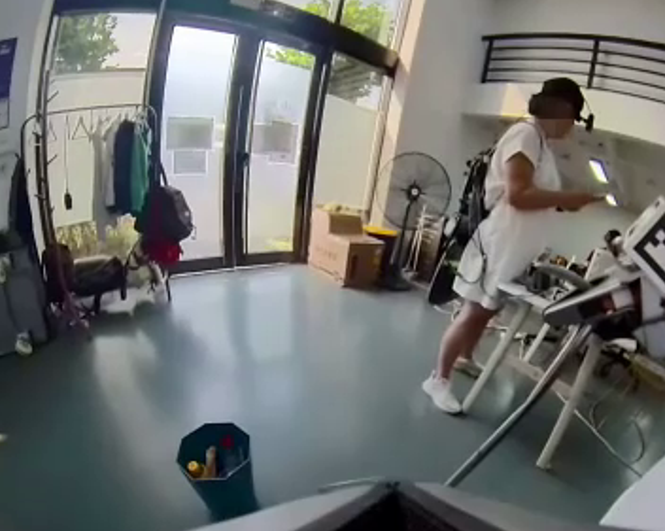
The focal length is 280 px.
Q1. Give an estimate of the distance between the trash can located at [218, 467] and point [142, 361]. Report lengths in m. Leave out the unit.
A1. 1.06

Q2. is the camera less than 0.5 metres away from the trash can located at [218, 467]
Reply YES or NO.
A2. NO

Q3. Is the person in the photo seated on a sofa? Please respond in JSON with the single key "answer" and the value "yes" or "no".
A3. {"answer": "no"}

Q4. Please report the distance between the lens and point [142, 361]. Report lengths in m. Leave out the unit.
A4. 1.50

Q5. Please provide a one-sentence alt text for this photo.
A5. A person in white clothing and a dark cap stands beside a cluttered table in a bright room with glass doors.

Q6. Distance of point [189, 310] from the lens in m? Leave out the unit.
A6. 2.13

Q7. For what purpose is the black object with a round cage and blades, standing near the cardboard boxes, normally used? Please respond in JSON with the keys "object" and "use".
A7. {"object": "fan", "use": "circulating air to cool a room"}

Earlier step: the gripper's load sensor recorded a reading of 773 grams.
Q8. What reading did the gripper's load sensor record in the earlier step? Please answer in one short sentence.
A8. The load sensor recorded a reading of 773 grams.

